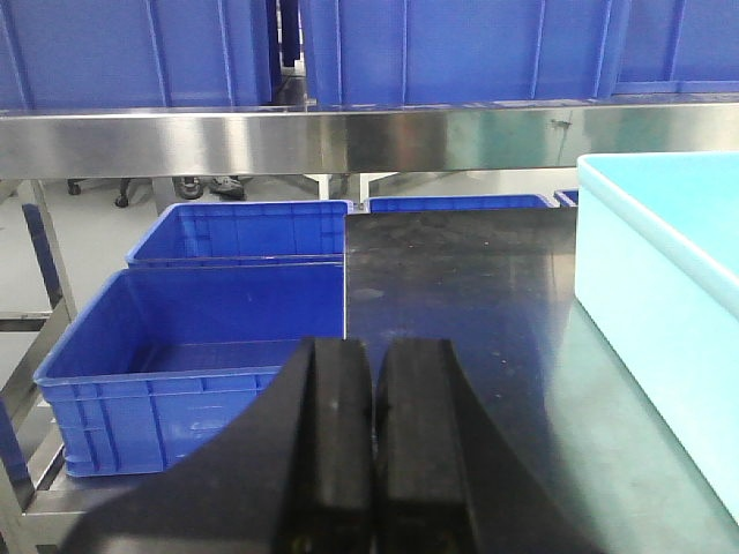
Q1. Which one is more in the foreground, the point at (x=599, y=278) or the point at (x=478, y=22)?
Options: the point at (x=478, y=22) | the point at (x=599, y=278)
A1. the point at (x=599, y=278)

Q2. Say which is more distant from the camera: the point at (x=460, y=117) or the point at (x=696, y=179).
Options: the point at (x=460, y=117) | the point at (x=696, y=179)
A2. the point at (x=460, y=117)

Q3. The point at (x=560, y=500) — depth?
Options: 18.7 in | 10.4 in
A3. 10.4 in

